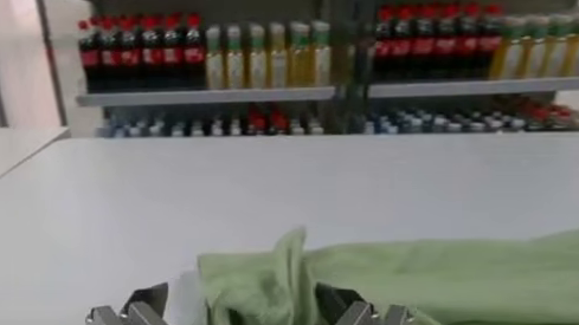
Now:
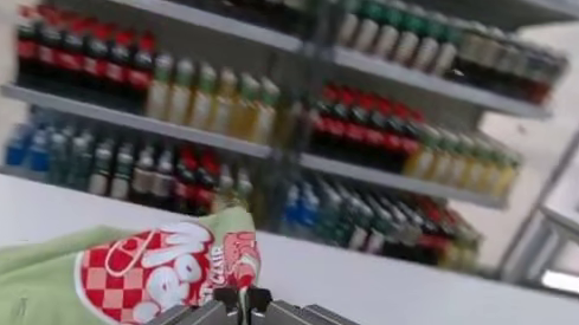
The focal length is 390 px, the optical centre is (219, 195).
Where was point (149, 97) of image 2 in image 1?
[207, 70]
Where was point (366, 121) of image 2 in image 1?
[433, 31]
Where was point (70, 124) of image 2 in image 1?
[142, 118]
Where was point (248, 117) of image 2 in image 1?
[305, 62]
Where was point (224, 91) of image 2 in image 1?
[275, 43]
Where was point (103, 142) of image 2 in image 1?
[175, 125]
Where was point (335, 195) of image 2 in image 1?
[416, 120]
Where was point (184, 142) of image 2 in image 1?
[249, 105]
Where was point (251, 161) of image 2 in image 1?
[319, 107]
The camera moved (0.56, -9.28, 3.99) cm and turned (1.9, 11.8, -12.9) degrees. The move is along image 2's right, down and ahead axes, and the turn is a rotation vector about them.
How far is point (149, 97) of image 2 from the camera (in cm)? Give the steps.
Match in image 1: (207, 70)
Lens distortion: small
Without the rotation = (207, 70) rotated by (-1.9, -11.8, 12.9) degrees = (154, 73)
Parallax in y = 73 - 97 = -24 px
Pixels from centre = 73 - 195 = -122 px
Depth = (focal length * move down - pixels from centre * move ahead) / parallax = (390 * (-9.28) - (-122) * 3.99) / (-24) = (-3619.2 - (-486.78)) / (-24) = -3132.42 / (-24) = 130.5 cm
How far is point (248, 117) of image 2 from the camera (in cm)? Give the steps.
Match in image 1: (305, 62)
Lens distortion: small
Without the rotation = (305, 62) rotated by (-1.9, -11.8, 12.9) degrees = (248, 93)
Parallax in y = 93 - 117 = -24 px
Pixels from centre = 93 - 195 = -102 px
Depth = (focal length * move down - pixels from centre * move ahead) / parallax = (390 * (-9.28) - (-102) * 3.99) / (-24) = (-3619.2 - (-406.98)) / (-24) = -3212.22 / (-24) = 133.8 cm
